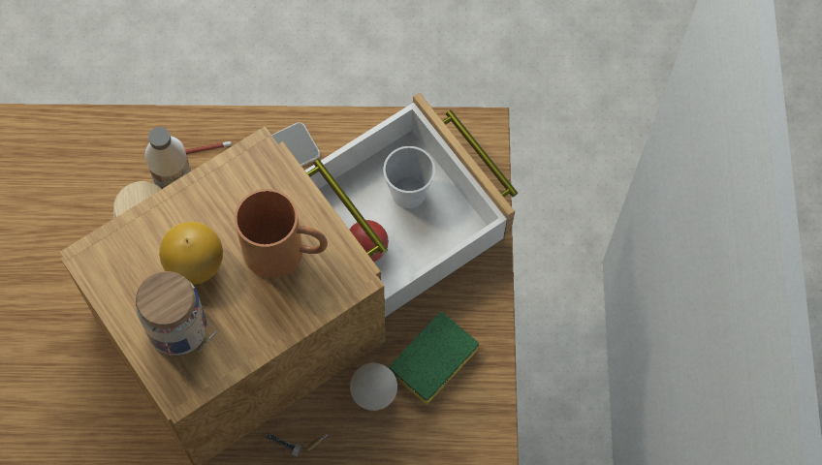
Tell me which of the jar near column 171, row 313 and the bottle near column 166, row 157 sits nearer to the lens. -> The jar
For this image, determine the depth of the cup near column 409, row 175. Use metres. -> Roughly 2.16 meters
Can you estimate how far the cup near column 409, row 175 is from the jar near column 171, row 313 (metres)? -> Roughly 0.54 meters
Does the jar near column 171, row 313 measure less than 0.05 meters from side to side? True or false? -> False
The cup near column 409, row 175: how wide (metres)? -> Roughly 0.07 meters
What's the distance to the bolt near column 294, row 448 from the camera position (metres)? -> Roughly 2.02 meters
